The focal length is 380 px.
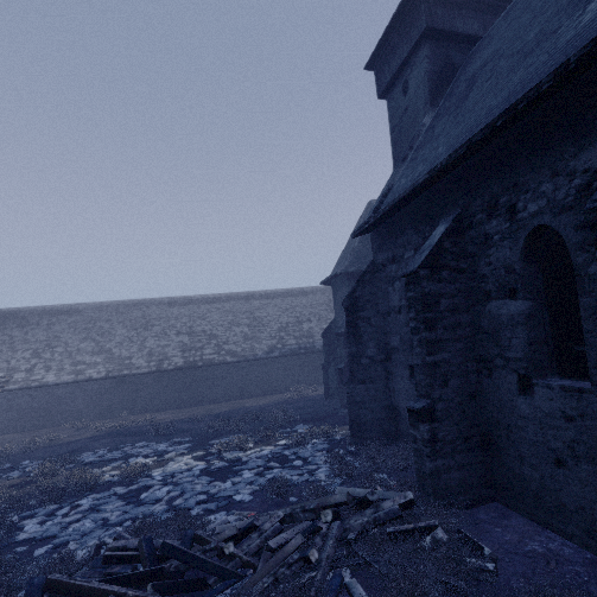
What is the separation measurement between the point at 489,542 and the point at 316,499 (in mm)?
3705

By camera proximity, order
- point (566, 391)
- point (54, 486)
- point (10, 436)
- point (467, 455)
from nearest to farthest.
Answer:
point (566, 391) → point (467, 455) → point (54, 486) → point (10, 436)

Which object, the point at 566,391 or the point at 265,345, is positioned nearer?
the point at 566,391

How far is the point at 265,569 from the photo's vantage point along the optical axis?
5.76 meters

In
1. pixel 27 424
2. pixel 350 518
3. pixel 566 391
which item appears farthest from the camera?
pixel 27 424

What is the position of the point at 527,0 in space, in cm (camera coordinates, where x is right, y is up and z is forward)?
(604, 776, 1007)

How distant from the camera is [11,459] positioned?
17.7 metres

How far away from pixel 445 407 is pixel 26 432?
27.8 metres

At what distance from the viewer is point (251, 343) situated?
31116 millimetres

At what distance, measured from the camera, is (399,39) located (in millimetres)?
14833

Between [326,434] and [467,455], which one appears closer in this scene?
[467,455]

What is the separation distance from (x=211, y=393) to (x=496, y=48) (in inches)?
1026

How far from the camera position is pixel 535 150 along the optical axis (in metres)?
6.18

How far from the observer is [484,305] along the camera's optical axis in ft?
24.7

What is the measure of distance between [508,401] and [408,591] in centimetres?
388

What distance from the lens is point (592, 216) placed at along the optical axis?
415cm

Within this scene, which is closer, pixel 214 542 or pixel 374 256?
pixel 214 542

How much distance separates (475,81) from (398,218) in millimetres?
4100

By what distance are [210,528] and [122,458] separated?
9162 millimetres

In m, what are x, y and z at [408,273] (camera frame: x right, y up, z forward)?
(2.39, 0.51, 8.03)

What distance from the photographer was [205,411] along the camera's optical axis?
81.2ft

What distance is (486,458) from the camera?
24.6 ft

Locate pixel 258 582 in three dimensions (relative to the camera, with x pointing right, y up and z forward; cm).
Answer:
(-61, -437, 560)
